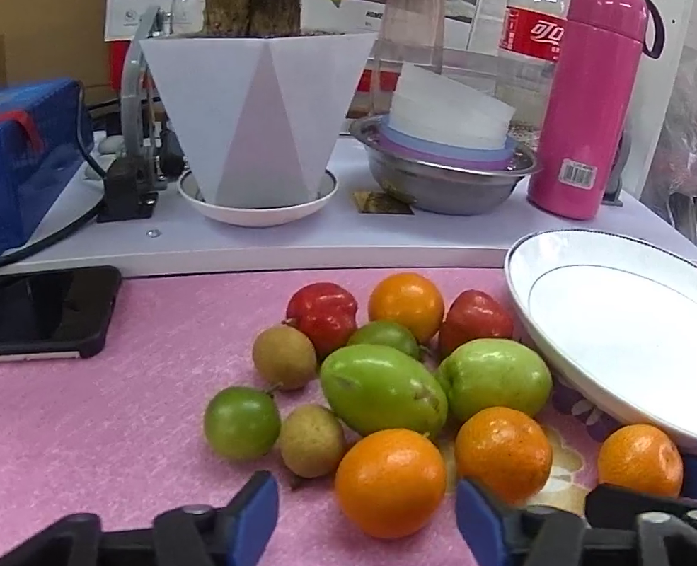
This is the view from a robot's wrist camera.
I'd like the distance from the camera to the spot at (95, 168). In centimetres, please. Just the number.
37.3
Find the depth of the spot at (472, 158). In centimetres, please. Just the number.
35.1
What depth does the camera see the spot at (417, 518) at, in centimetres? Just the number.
15.9
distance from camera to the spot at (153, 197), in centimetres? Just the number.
35.7
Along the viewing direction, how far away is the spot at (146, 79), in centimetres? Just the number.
34.4
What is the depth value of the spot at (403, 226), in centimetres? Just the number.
35.6
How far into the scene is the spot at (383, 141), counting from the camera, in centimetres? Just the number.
37.3
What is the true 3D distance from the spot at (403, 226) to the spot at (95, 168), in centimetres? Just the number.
24.1
